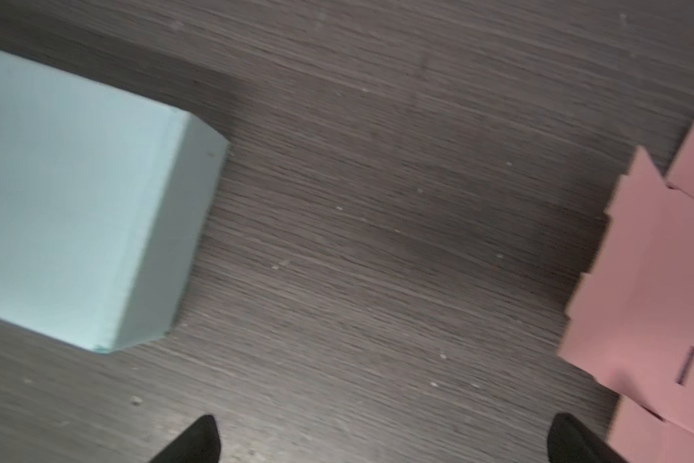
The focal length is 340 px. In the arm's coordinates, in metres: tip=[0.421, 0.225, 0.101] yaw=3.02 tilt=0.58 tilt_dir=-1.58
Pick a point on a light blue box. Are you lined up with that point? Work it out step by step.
Light blue box: pixel (72, 173)
Going straight down, the gripper lands at: (395, 359)
Gap right in the image ≈ -0.135 m
Gap up in the image ≈ 0.082 m
Image right, in the arm's axes = (cos(yaw), sin(yaw)) = (cos(3.02), sin(3.02)) = (-0.993, 0.121)
Image up, in the arm's axes = (-sin(yaw), cos(yaw)) = (-0.121, -0.993)
Move = gap right × image right + gap up × image up = -0.135 × (-0.993, 0.121) + 0.082 × (-0.121, -0.993) = (0.124, -0.098) m
Target = tip + move = (0.421, 0.225) + (0.124, -0.098) = (0.545, 0.127) m
Distance to move = √(0.124² + (-0.098)²) = 0.158 m
Lined up (within 0.02 m)? 0.158 ≥ 0.02, so no
